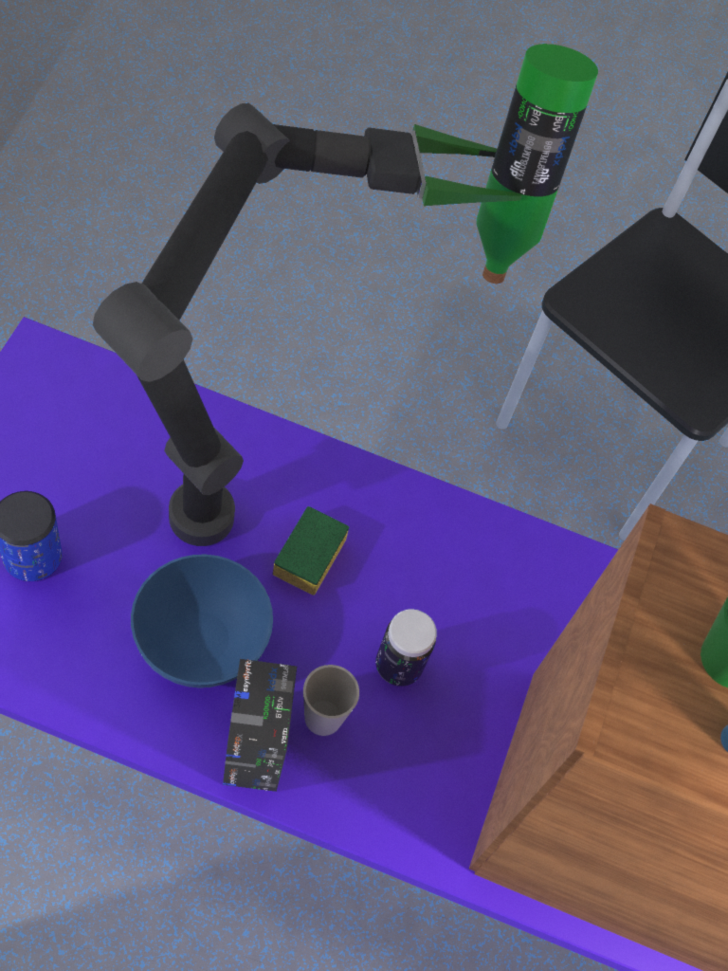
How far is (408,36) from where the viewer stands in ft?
11.52

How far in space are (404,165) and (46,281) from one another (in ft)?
5.36

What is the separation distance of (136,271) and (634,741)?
2173mm

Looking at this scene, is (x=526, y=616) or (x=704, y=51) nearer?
(x=526, y=616)

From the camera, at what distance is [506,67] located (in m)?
3.50

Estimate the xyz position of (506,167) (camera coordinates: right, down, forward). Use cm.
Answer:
(17.5, -38.9, 153.9)

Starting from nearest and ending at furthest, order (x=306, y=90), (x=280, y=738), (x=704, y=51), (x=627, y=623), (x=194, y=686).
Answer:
(x=627, y=623)
(x=280, y=738)
(x=194, y=686)
(x=306, y=90)
(x=704, y=51)

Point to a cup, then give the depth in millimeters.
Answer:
(329, 698), 1549 millimeters

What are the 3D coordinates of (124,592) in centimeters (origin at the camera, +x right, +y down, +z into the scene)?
(-30.4, 13.5, 159.7)

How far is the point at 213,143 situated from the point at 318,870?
6.037 ft

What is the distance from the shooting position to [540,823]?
4.126ft

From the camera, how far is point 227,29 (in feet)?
11.26

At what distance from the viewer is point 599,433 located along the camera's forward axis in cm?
293.4

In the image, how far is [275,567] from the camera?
1612mm

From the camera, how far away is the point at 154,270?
1.25m

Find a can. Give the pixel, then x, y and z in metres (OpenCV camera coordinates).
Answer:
[28, 536], at (-0.399, 0.060, 1.497)

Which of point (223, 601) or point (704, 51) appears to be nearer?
point (223, 601)

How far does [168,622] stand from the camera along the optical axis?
157.7 cm

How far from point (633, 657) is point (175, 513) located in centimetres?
69.8
